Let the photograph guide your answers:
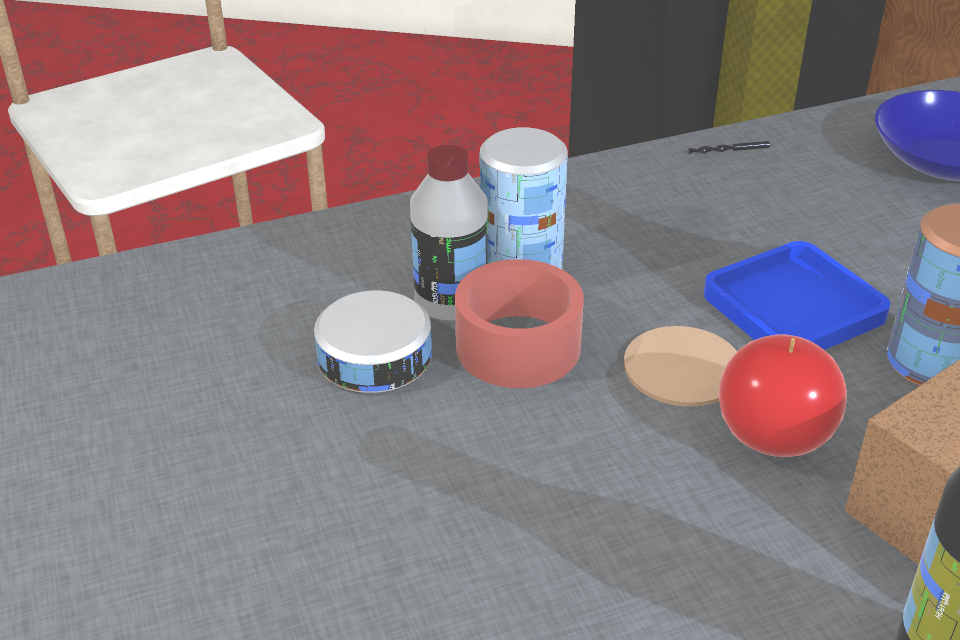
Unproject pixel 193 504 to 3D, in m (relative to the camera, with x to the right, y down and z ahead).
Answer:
(-0.186, 0.120, 0.785)

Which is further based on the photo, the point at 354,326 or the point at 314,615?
the point at 354,326

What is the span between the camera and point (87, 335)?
924mm

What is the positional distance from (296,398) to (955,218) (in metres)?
0.475

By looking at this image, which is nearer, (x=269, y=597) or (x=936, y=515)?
(x=936, y=515)

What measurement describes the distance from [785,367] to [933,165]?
383 millimetres

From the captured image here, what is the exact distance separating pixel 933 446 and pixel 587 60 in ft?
6.674

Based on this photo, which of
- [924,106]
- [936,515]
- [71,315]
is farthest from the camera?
[924,106]

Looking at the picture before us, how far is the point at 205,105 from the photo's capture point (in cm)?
212.1

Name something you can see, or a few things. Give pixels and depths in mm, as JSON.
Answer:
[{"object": "can", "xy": [524, 195], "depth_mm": 892}]

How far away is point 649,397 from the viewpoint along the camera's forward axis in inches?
34.05

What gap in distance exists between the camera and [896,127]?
114.0cm

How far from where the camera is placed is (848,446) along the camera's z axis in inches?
32.46

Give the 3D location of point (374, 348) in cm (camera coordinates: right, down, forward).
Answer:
(-7.5, 2.0, 85.5)

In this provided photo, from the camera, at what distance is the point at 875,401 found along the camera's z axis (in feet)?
2.822

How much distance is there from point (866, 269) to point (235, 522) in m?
0.546

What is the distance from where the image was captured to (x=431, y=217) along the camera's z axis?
2.896ft

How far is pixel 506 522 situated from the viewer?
0.772m
